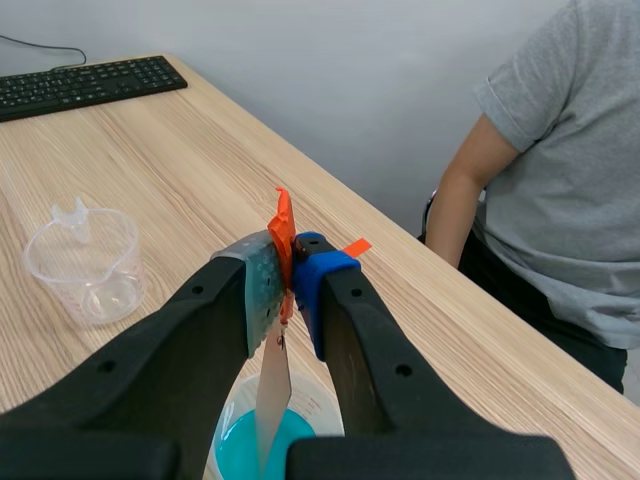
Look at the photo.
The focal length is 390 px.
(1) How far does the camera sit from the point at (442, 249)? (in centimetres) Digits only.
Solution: 71.8
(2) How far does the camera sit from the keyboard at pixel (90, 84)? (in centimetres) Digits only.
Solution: 68.0
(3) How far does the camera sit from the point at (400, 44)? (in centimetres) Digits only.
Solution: 82.6
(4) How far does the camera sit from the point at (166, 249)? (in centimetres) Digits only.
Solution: 47.2
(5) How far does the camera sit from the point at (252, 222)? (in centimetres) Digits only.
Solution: 52.7
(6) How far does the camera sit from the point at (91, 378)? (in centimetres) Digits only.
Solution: 6.1
